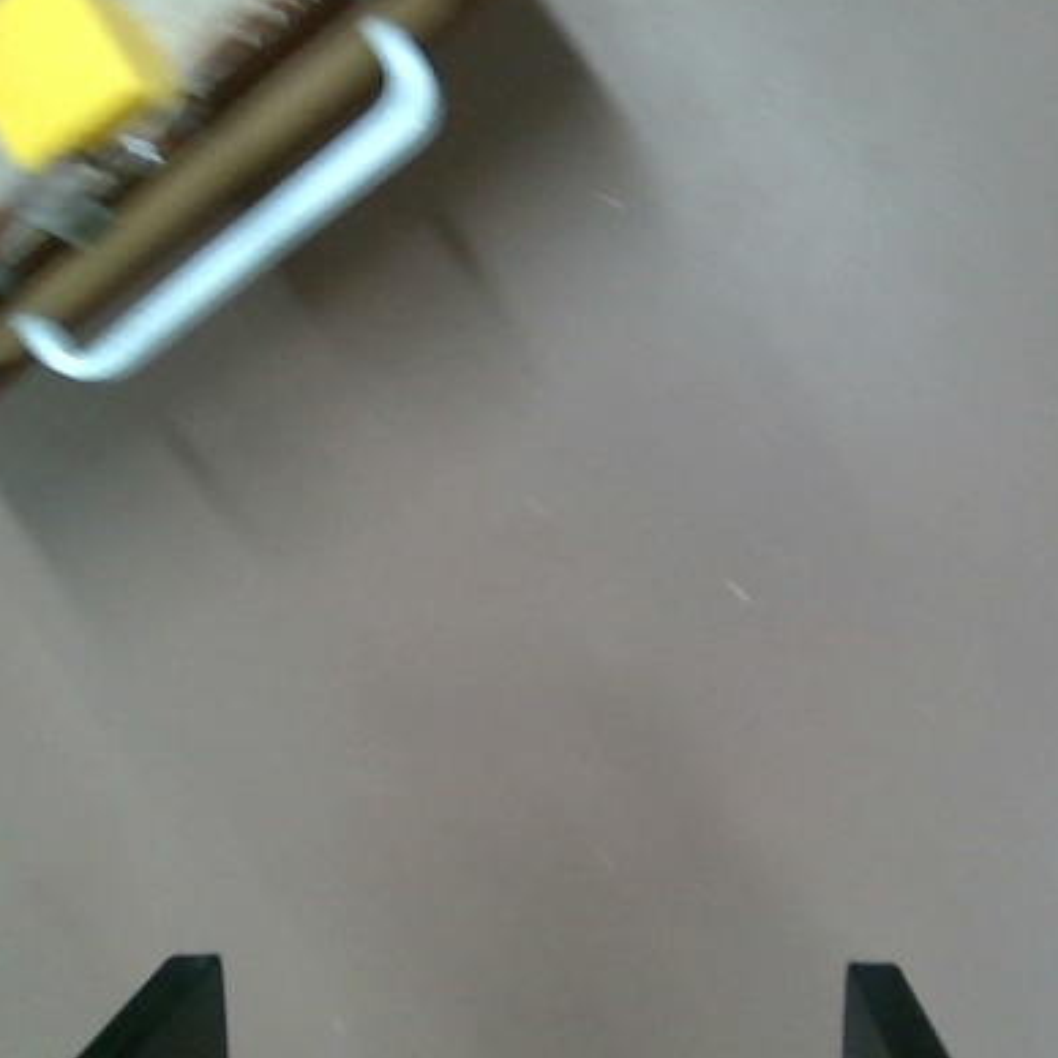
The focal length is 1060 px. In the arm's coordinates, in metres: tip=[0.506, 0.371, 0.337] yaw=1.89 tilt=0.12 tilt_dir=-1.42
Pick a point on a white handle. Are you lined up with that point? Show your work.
White handle: at (404, 115)
Where the gripper would land: (674, 659)
Gap right in the image ≈ -0.074 m
Gap up in the image ≈ 0.198 m
Image right, in the arm's axes = (cos(yaw), sin(yaw)) = (cos(1.89), sin(1.89)) = (-0.314, 0.949)
Image up, in the arm's axes = (-sin(yaw), cos(yaw)) = (-0.949, -0.314)
Move = gap right × image right + gap up × image up = -0.074 × (-0.314, 0.949) + 0.198 × (-0.949, -0.314) = (-0.165, -0.132) m
Target = tip + move = (0.506, 0.371) + (-0.165, -0.132) = (0.341, 0.239) m
Length of the move = √((-0.165)² + (-0.132)²) = 0.211 m
Lined up (within 0.02 m)? 0.211 ≥ 0.02, so no
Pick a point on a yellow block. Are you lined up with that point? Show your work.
Yellow block: at (47, 55)
Where the gripper would land: (674, 659)
Gap right in the image ≈ -0.187 m
Gap up in the image ≈ 0.220 m
Image right, in the arm's axes = (cos(yaw), sin(yaw)) = (cos(1.89), sin(1.89)) = (-0.314, 0.949)
Image up, in the arm's axes = (-sin(yaw), cos(yaw)) = (-0.949, -0.314)
Move = gap right × image right + gap up × image up = -0.187 × (-0.314, 0.949) + 0.220 × (-0.949, -0.314) = (-0.150, -0.247) m
Target = tip + move = (0.506, 0.371) + (-0.150, -0.247) = (0.356, 0.124) m
Length of the move = √((-0.150)² + (-0.247)²) = 0.289 m
Lined up (within 0.02 m)? 0.289 ≥ 0.02, so no
